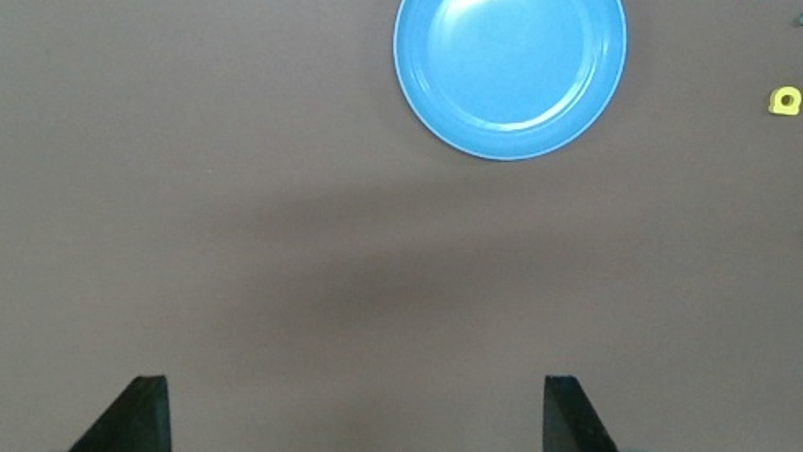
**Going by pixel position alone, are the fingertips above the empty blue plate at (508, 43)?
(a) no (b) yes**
a

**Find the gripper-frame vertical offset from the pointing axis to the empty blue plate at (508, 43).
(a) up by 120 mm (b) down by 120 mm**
a

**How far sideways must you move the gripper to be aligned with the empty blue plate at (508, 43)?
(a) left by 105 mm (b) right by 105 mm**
b

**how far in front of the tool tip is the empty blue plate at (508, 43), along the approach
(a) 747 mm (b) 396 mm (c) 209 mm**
b

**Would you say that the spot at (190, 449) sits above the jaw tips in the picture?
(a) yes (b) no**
b

